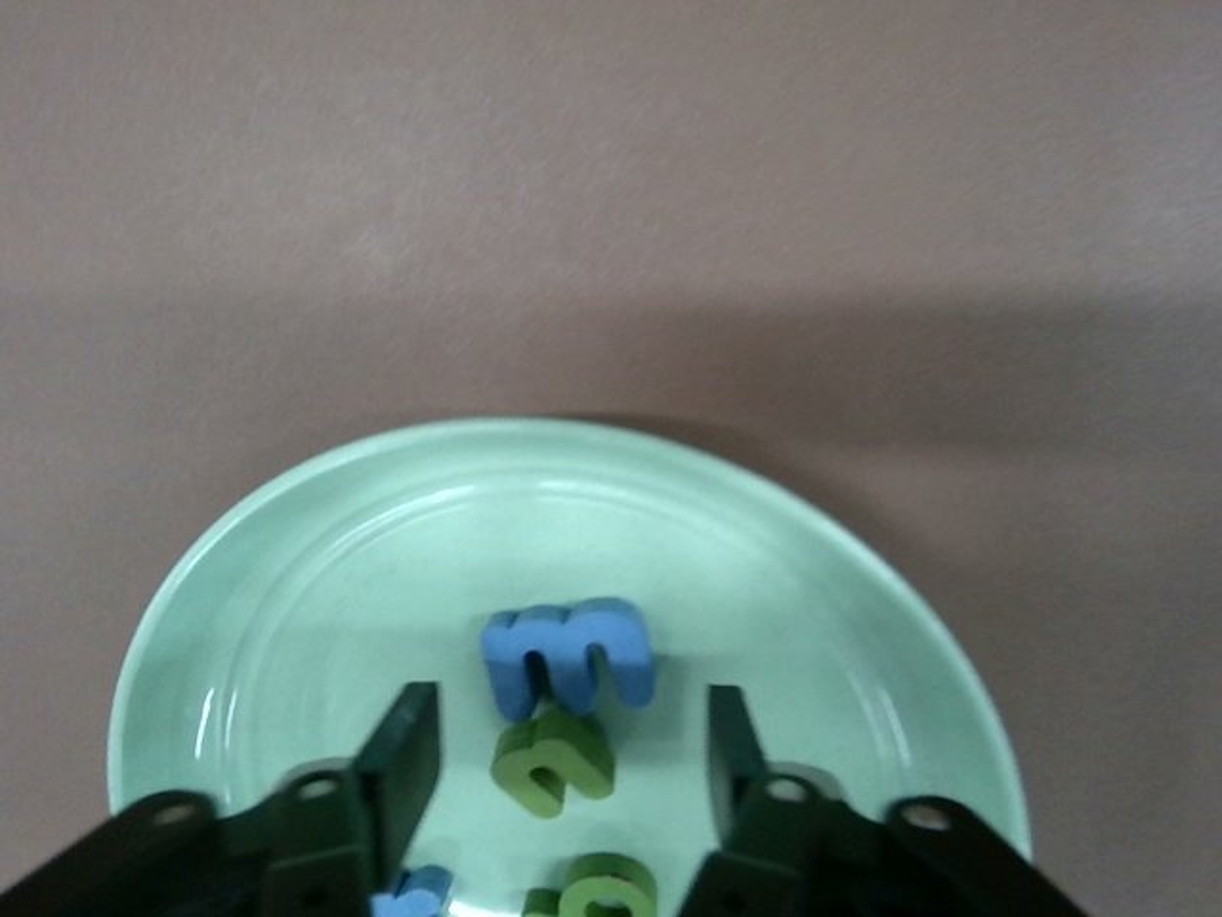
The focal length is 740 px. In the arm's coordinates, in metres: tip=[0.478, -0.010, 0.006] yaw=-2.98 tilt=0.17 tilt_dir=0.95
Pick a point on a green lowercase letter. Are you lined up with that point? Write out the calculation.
Green lowercase letter: pixel (556, 759)
Spot straight below the gripper: (570, 746)
Offset right in the picture ≈ -0.003 m
Offset up in the picture ≈ -0.001 m
Picture right, in the arm's axes = (cos(yaw), sin(yaw)) = (cos(-2.98), sin(-2.98)) = (-0.987, -0.161)
Picture up, in the arm's axes = (-sin(yaw), cos(yaw)) = (0.161, -0.987)
Move = offset right · picture right + offset up · picture up = -0.003 · (-0.987, -0.161) + (-0.001) · (0.161, -0.987) = (0.003, 0.001) m
Goal = tip + move = (0.478, -0.010) + (0.003, 0.001) = (0.481, -0.009) m
Distance to move = √(0.003² + 0.001²) = 0.003 m
Lined up (within 0.02 m)? 0.003 < 0.02, so yes
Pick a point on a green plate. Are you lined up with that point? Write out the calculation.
Green plate: pixel (251, 575)
Spot straight below the gripper: (570, 746)
Offset right in the picture ≈ -0.073 m
Offset up in the picture ≈ 0.038 m
Picture right, in the arm's axes = (cos(yaw), sin(yaw)) = (cos(-2.98), sin(-2.98)) = (-0.987, -0.161)
Picture up, in the arm's axes = (-sin(yaw), cos(yaw)) = (0.161, -0.987)
Move = offset right · picture right + offset up · picture up = -0.073 · (-0.987, -0.161) + 0.038 · (0.161, -0.987) = (0.078, -0.026) m
Goal = tip + move = (0.478, -0.010) + (0.078, -0.026) = (0.556, -0.036) m
Distance to move = √(0.078² + (-0.026)²) = 0.082 m
Lined up (within 0.02 m)? 0.082 ≥ 0.02, so no
